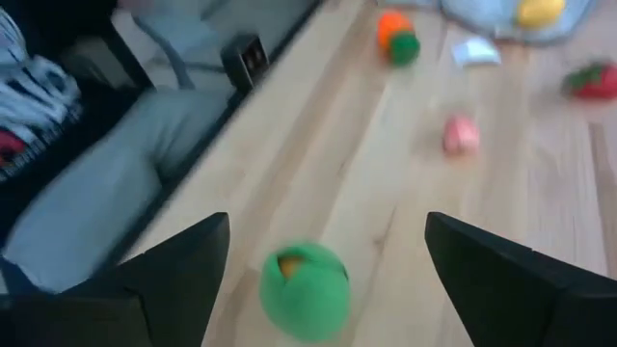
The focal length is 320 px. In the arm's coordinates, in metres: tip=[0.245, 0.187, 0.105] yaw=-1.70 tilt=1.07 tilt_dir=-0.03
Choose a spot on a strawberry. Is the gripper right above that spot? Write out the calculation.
Strawberry: pixel (590, 83)
Spot straight below the gripper: (358, 327)
Error right in the picture ≈ 0.222 m
Error up in the picture ≈ 0.179 m
Picture right, in the arm's axes = (cos(yaw), sin(yaw)) = (cos(-1.70), sin(-1.70)) = (-0.129, -0.992)
Picture up, in the arm's axes = (-sin(yaw), cos(yaw)) = (0.992, -0.129)
Move = error right · picture right + error up · picture up = 0.222 · (-0.129, -0.992) + 0.179 · (0.992, -0.129) = (0.149, -0.243) m
New position = tip + move = (0.245, 0.187) + (0.149, -0.243) = (0.394, -0.056) m
Distance to move = √(0.149² + (-0.243)²) = 0.285 m
Lined up (within 0.02 m)? 0.285 ≥ 0.02, so no
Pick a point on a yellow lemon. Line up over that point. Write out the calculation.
Yellow lemon: pixel (530, 18)
Spot straight below the gripper: (358, 327)
Error right in the picture ≈ 0.218 m
Error up in the picture ≈ 0.288 m
Picture right, in the arm's axes = (cos(yaw), sin(yaw)) = (cos(-1.70), sin(-1.70)) = (-0.129, -0.992)
Picture up, in the arm's axes = (-sin(yaw), cos(yaw)) = (0.992, -0.129)
Move = error right · picture right + error up · picture up = 0.218 · (-0.129, -0.992) + 0.288 · (0.992, -0.129) = (0.258, -0.253) m
New position = tip + move = (0.245, 0.187) + (0.258, -0.253) = (0.503, -0.066) m
Distance to move = √(0.258² + (-0.253)²) = 0.361 m
Lined up before the move (within 0.02 m)? 0.361 ≥ 0.02, so no
